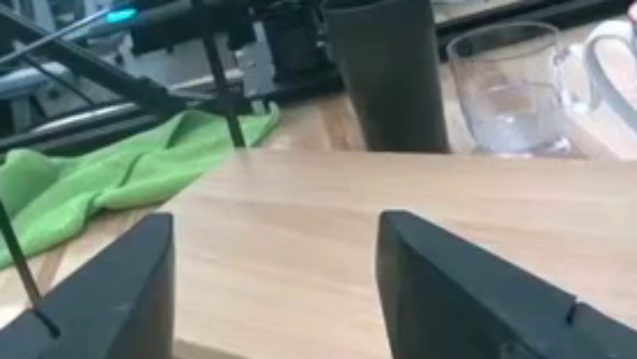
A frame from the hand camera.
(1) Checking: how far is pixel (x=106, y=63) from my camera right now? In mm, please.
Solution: From the viewpoint of this photo, pixel (x=106, y=63) is 743 mm away.
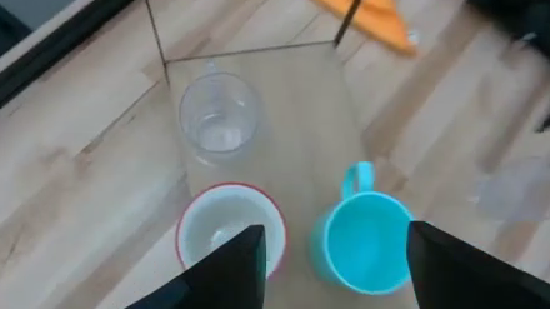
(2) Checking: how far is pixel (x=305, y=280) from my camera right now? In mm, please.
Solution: From the viewpoint of this photo, pixel (x=305, y=280) is 409 mm away.
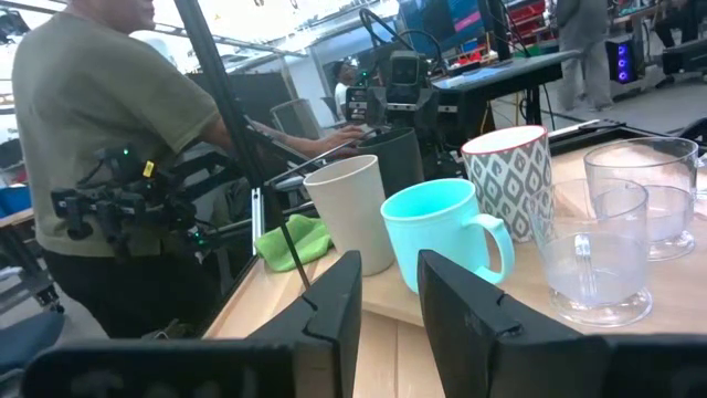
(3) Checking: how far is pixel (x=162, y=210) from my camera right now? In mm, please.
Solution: From the viewpoint of this photo, pixel (x=162, y=210) is 838 mm away.
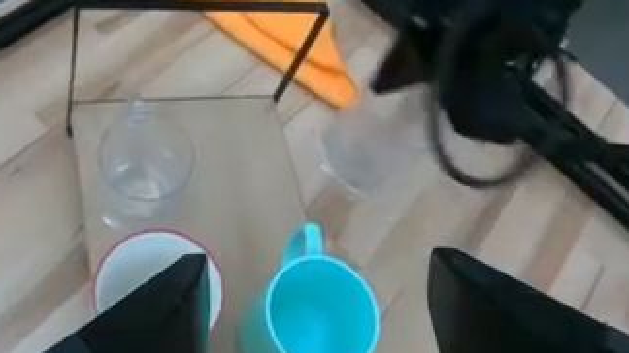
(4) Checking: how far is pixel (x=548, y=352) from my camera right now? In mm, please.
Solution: From the viewpoint of this photo, pixel (x=548, y=352) is 72 mm away.
